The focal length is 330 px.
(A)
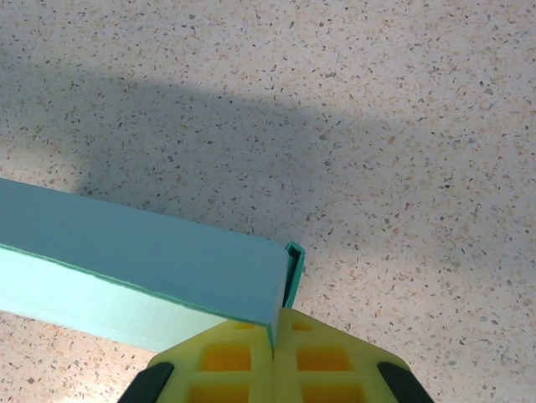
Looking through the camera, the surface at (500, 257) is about 19.2 cm away.
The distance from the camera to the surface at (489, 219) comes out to 19.6 cm.
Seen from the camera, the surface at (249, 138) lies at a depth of 21.5 cm.
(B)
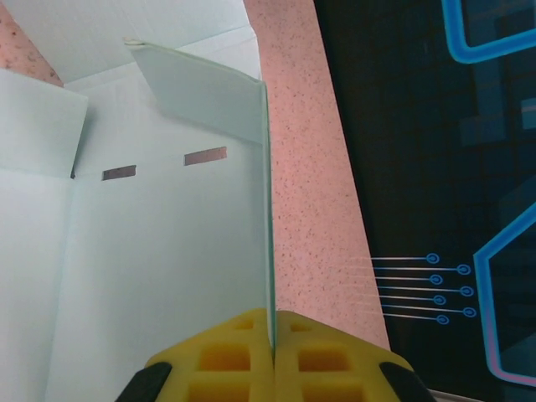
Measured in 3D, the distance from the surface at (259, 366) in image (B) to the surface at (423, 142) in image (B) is 44.7 cm.
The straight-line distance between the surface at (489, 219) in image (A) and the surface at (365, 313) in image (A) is 9.4 cm.
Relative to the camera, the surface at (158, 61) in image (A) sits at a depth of 22.9 cm.
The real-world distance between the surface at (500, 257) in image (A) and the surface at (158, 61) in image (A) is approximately 25.5 cm.
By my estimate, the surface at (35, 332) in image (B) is 14.9 cm from the camera.
